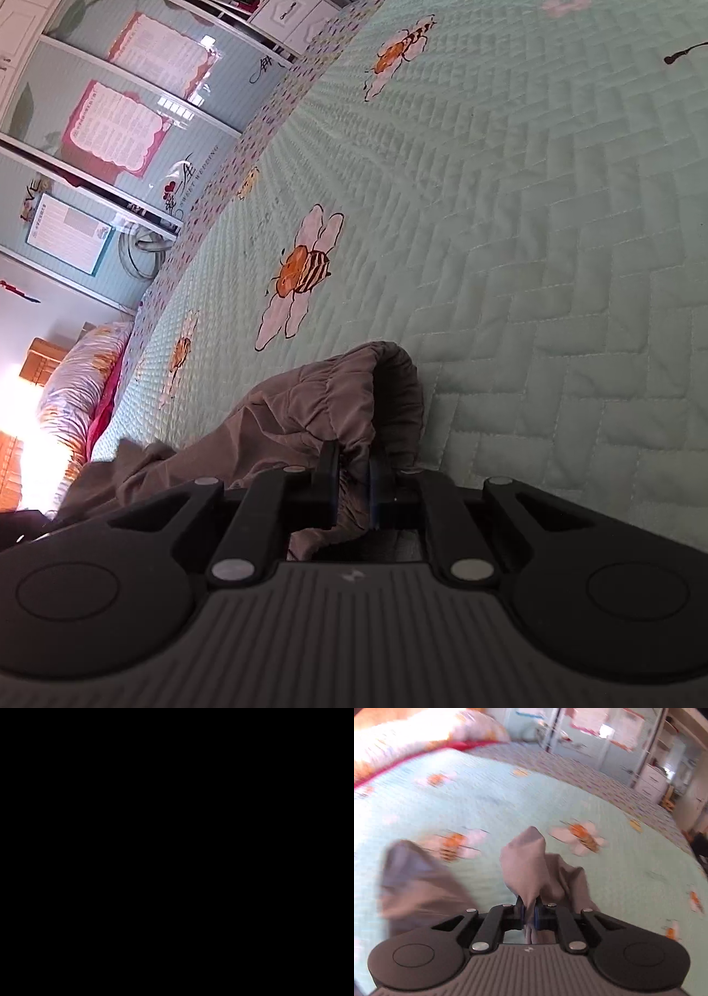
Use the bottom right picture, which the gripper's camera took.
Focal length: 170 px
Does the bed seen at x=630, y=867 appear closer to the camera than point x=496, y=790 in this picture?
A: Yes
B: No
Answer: A
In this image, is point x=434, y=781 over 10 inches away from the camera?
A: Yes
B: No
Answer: A
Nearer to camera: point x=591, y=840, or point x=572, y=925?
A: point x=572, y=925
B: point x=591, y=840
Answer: A
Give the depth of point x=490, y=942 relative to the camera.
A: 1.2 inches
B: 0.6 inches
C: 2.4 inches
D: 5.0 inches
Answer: C
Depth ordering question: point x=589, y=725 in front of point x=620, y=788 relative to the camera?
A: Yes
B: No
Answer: B
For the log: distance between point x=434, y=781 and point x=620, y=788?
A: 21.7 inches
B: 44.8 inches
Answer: B
